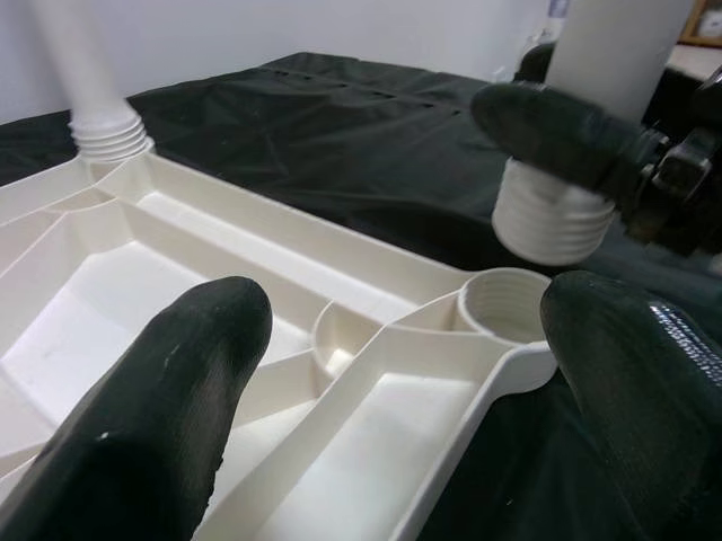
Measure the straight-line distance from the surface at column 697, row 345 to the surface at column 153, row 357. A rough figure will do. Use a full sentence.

As the crow flies, the surface at column 697, row 345 to the surface at column 153, row 357 is 7 cm.

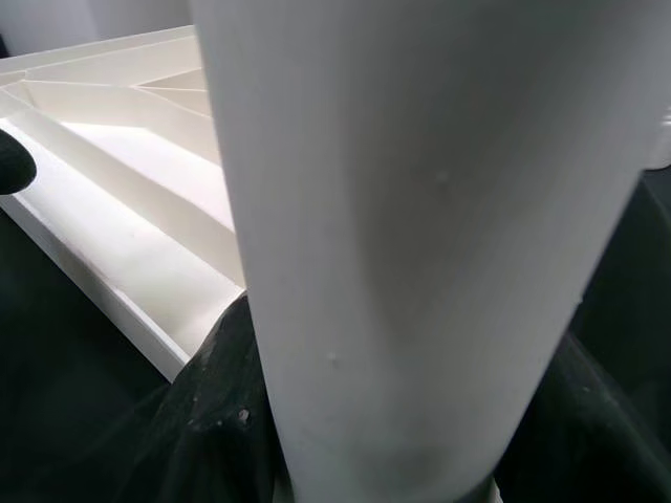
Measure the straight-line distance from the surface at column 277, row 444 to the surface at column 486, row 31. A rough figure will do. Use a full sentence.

As the crow flies, the surface at column 277, row 444 to the surface at column 486, row 31 is 6 cm.

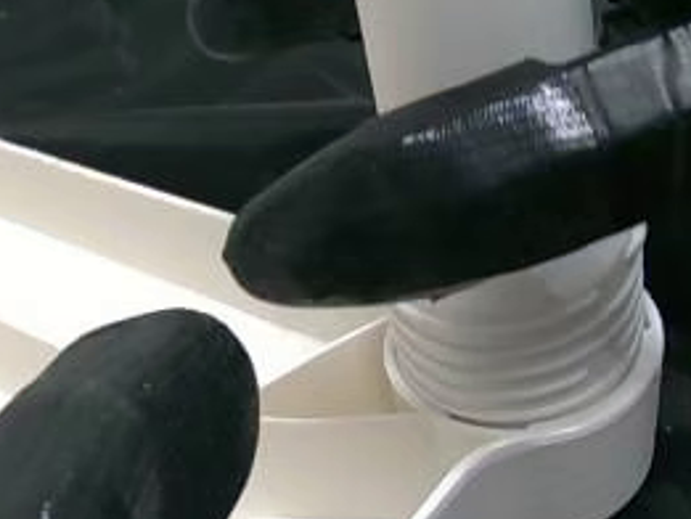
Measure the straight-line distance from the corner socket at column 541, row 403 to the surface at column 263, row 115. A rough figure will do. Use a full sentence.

As the crow flies, the corner socket at column 541, row 403 to the surface at column 263, row 115 is 17 cm.

